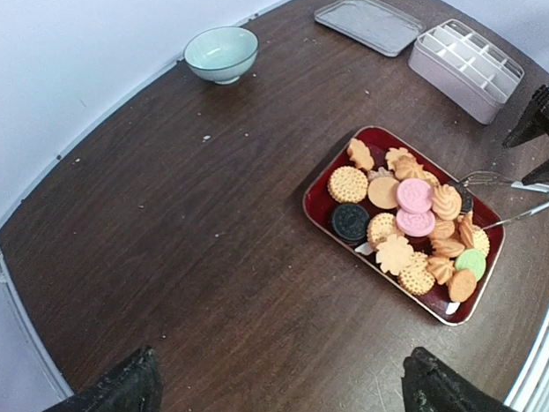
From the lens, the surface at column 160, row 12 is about 16 in away.
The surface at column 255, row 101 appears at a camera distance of 17 in.
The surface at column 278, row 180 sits 14 in from the camera.
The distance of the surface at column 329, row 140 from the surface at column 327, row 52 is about 8 in.
